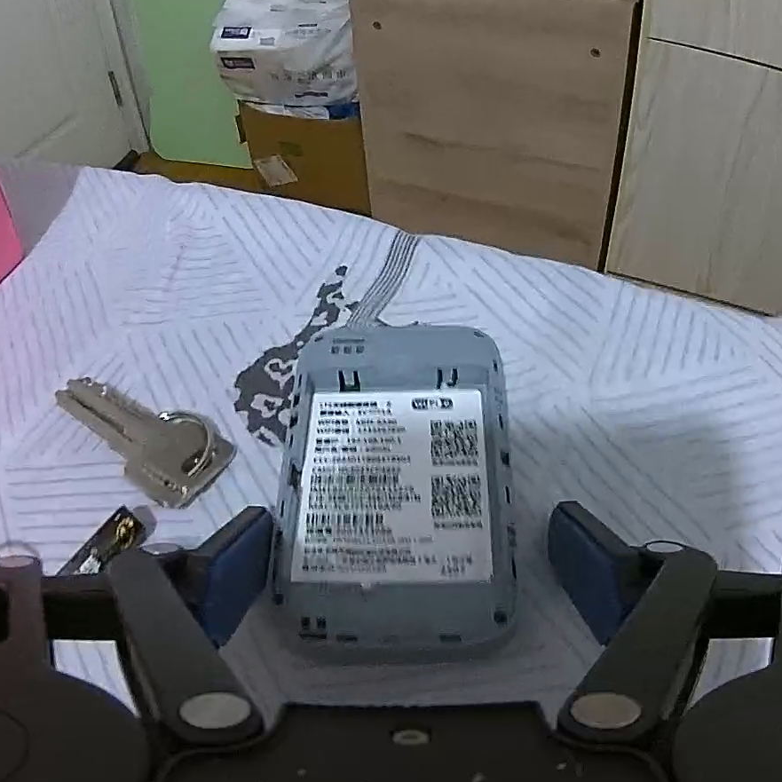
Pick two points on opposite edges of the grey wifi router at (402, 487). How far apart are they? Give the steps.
True size ~ 4.8 cm
Edges: (279, 487), (509, 487)
Apparent size = 509 - 279 = 230 px
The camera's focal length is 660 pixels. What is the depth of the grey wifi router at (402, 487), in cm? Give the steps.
Distance = focal length * true size / apparent size = 660 * 4.8 / 230 = 13.8 cm
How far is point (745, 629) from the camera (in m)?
0.082
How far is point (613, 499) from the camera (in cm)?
16.8
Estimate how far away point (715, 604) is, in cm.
8.2
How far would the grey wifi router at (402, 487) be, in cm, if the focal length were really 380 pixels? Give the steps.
Distance = focal length * true size / apparent size = 380 * 4.8 / 230 = 7.9 cm
